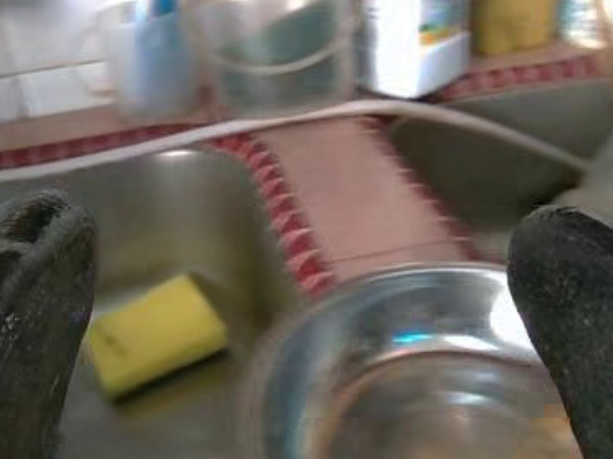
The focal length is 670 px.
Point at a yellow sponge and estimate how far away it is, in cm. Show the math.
Pixel: (166, 329)
Edges: (93, 365), (210, 307)
Span in pixels = √((210 − 93)² + (365 − 307)²) = 131 px
Actual span ≈ 9.3 cm
Distance from the camera = focal length × actual span / span in pixels = 670 × 9.3 / 131 = 47.6 cm
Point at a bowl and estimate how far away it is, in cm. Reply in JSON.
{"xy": [412, 448], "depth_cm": 22.6}
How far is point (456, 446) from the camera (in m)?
0.226
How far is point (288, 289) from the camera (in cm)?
34.9
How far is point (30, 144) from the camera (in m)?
0.498
